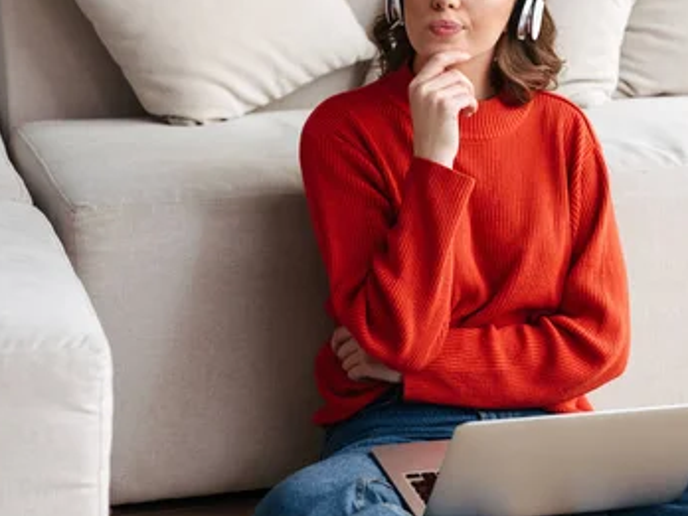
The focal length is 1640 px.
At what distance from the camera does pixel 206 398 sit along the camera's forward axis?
79.9 inches

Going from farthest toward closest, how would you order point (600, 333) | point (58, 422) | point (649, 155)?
1. point (649, 155)
2. point (600, 333)
3. point (58, 422)

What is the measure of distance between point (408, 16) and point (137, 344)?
1.74 ft

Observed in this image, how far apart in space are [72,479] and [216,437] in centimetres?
61

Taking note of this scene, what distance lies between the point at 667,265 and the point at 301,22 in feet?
2.26

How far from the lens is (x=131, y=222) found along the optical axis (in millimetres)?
1957

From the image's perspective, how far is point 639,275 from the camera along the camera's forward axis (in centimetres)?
215

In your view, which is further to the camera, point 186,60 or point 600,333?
point 186,60

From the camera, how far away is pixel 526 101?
181 centimetres

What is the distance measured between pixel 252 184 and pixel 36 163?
1.18ft

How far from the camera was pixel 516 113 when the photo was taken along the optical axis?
5.93 ft

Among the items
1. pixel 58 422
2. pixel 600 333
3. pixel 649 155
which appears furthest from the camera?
pixel 649 155

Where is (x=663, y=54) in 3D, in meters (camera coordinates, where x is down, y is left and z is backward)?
(-0.34, -0.53, -2.68)

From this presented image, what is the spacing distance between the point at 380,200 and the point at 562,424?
1.24ft

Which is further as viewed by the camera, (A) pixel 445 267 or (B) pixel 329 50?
(B) pixel 329 50

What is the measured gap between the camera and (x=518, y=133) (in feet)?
5.93

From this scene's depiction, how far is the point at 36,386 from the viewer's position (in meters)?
1.42

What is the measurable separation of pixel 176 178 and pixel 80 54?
0.57 m

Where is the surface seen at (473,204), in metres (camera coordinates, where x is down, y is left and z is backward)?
(-0.06, -0.14, -1.77)

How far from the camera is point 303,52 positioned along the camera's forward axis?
248 centimetres

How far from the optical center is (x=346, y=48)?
2.52 metres

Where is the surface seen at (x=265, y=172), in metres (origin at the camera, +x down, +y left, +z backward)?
(-0.11, 0.10, -2.05)

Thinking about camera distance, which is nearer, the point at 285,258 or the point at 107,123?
the point at 285,258
